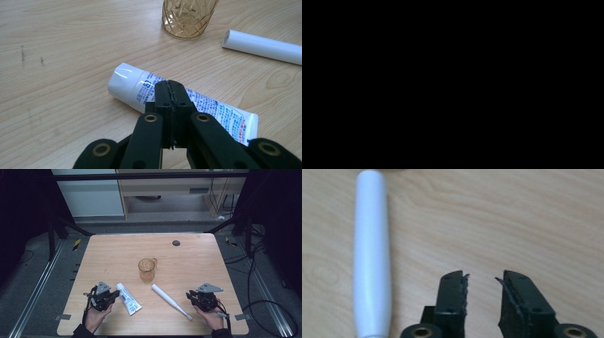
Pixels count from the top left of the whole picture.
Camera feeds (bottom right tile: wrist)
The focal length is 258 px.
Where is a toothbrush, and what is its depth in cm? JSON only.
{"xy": [372, 258], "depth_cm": 17.2}
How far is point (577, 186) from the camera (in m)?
0.232
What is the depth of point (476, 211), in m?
0.220
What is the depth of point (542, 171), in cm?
24.5
